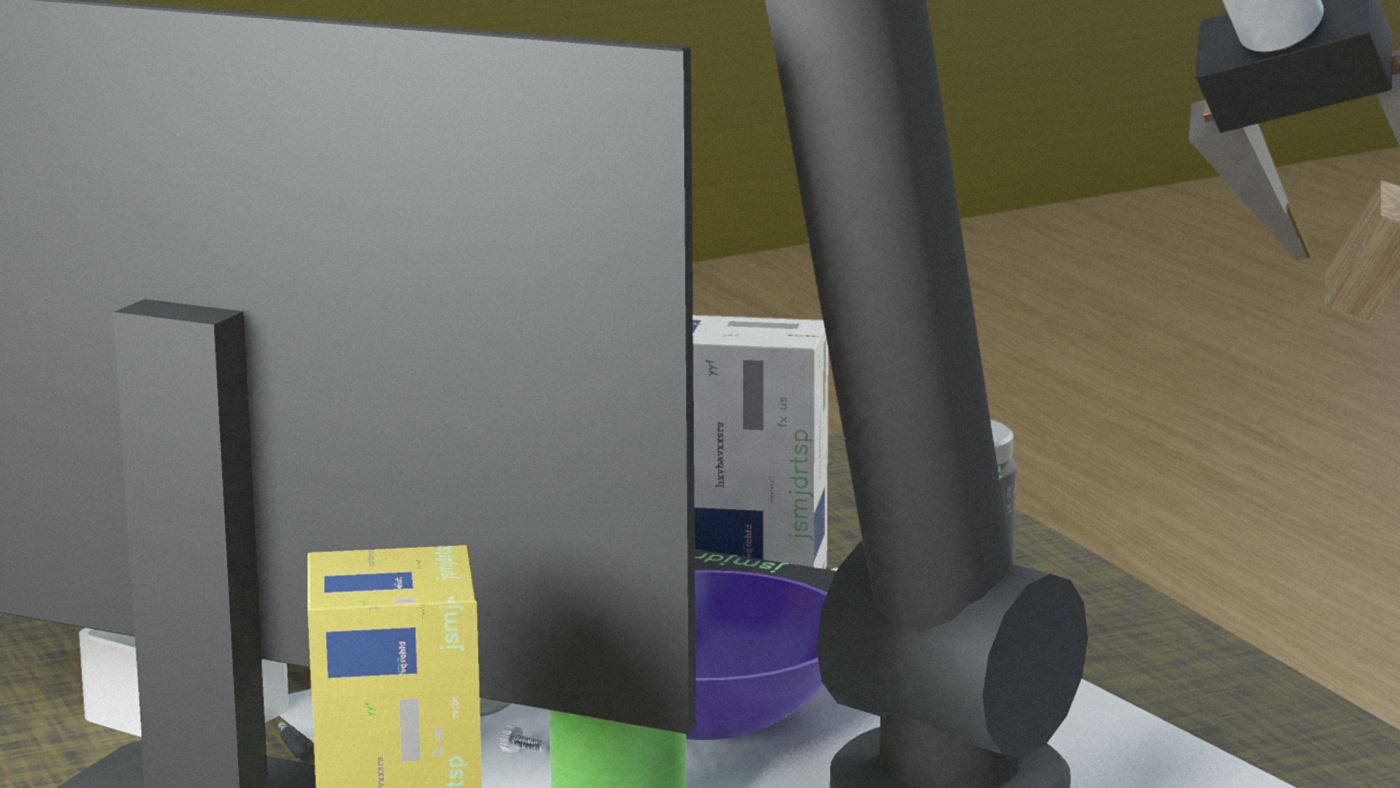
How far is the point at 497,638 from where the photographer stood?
1.41 meters

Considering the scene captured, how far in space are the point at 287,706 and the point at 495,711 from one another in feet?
0.41

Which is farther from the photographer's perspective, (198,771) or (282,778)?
(282,778)

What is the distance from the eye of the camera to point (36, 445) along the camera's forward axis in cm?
149.6

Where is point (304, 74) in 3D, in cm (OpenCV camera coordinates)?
(-17.7, -14.3, 137.4)

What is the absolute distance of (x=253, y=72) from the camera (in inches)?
54.53

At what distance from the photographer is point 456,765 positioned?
130.0 cm

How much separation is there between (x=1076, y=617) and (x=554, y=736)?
26.1 cm

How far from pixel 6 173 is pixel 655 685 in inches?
15.64

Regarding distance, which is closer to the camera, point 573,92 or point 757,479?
point 573,92

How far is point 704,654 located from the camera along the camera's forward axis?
1723 millimetres

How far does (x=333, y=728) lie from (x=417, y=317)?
0.20 metres

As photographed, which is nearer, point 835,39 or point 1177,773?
point 835,39

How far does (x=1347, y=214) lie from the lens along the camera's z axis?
6190 mm

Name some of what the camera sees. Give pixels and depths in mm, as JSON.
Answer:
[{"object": "plug", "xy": [294, 742], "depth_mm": 1622}]

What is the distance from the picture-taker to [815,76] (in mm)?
1328

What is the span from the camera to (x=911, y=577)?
57.09 inches

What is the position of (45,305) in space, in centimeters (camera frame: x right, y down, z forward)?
(-31.4, -4.2, 147.1)
